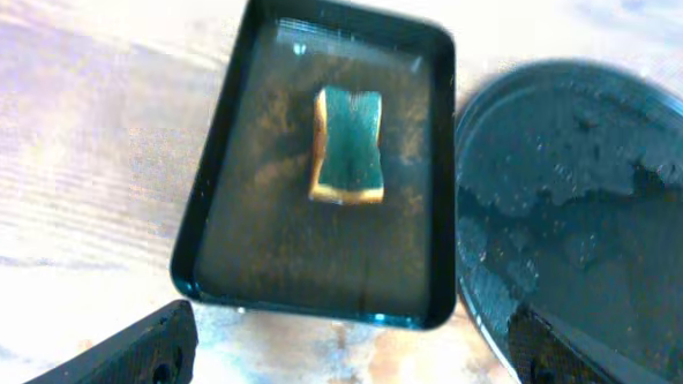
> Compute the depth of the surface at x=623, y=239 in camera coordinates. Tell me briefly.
In camera coordinates, the surface at x=623, y=239 has a depth of 33.2 cm.
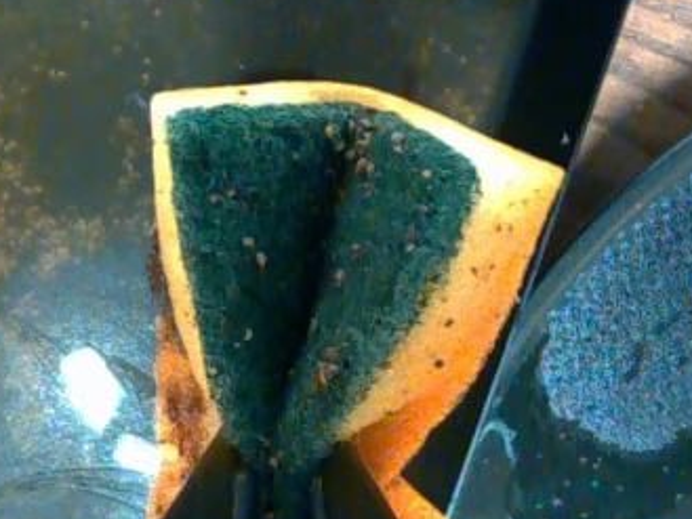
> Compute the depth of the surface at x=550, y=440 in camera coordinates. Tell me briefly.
In camera coordinates, the surface at x=550, y=440 has a depth of 21.0 cm.
